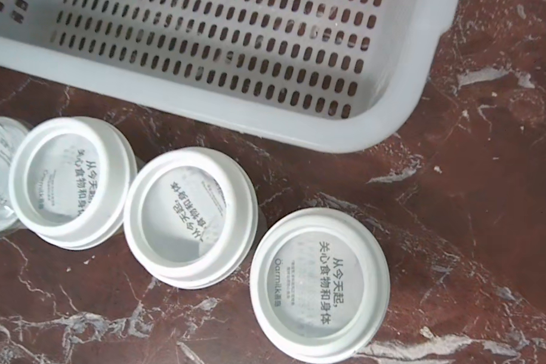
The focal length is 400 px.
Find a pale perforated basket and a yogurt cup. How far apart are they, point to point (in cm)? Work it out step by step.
Pale perforated basket: pixel (273, 32), depth ~ 29.5 cm
Yogurt cup: pixel (320, 276), depth ~ 20.7 cm
Gap across the image ~ 16.0 cm
Depth gap = 29.5 - 20.7 = 8.8 cm
Total distance = sqrt(gap across the image**2 + depth gap**2) = sqrt(16.0**2 + 8.8**2) = 18.3 cm
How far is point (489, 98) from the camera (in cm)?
27.2
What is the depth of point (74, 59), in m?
0.200
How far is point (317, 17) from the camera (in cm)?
29.6
